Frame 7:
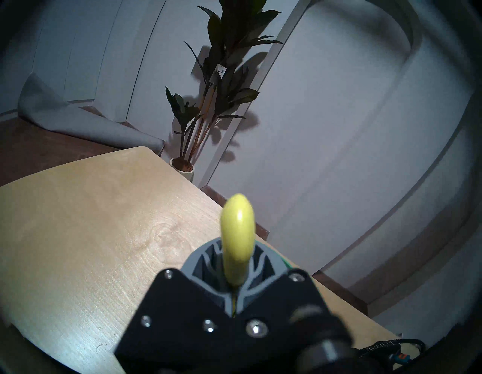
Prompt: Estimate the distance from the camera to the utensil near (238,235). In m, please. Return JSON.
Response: {"answer_m": 0.08}

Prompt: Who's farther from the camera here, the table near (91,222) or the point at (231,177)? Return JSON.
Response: {"answer": "point at (231,177)"}

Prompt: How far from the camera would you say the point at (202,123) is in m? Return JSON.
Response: {"answer_m": 1.34}

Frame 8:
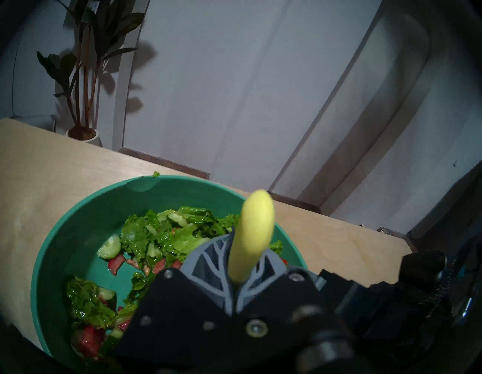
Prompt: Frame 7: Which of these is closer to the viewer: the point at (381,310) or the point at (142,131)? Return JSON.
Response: {"answer": "point at (381,310)"}

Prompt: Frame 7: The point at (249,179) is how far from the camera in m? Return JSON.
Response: {"answer_m": 1.69}

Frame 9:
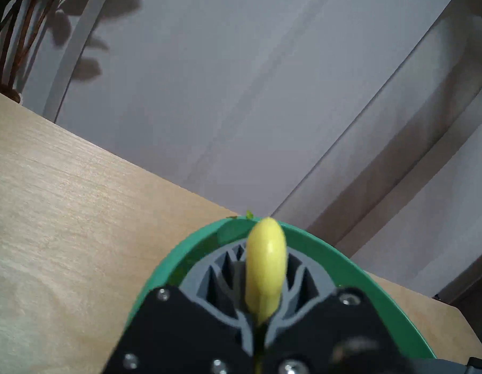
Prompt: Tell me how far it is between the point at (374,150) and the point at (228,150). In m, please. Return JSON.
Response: {"answer_m": 0.99}

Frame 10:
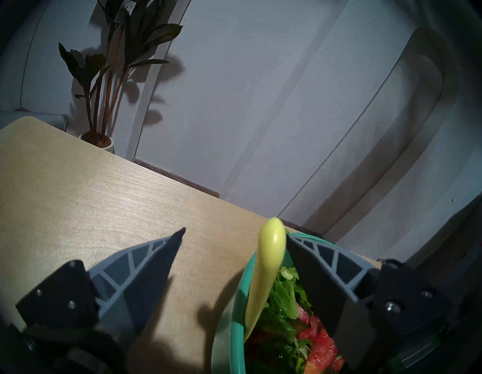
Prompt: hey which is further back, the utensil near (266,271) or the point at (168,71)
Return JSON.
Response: {"answer": "point at (168,71)"}

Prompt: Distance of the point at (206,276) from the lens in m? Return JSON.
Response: {"answer_m": 0.20}

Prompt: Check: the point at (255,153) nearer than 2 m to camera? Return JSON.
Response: {"answer": true}

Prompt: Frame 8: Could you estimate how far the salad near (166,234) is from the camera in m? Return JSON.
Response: {"answer_m": 0.19}

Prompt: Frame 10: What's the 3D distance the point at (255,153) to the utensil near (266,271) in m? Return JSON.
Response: {"answer_m": 1.27}

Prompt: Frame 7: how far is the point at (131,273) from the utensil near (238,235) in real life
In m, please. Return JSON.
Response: {"answer_m": 0.28}

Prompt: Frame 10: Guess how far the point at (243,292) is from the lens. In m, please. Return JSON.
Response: {"answer_m": 0.12}

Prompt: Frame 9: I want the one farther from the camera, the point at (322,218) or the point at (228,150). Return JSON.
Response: {"answer": "point at (322,218)"}

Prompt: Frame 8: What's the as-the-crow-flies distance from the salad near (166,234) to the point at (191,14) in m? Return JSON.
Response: {"answer_m": 1.36}

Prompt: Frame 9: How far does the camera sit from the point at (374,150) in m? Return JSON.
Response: {"answer_m": 1.62}

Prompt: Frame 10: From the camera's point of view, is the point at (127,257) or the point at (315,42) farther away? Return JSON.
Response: {"answer": "point at (315,42)"}

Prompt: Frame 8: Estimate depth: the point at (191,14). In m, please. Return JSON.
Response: {"answer_m": 0.96}

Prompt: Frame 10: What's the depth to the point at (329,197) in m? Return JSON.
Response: {"answer_m": 1.74}

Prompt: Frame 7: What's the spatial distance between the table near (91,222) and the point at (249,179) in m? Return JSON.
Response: {"answer_m": 1.45}

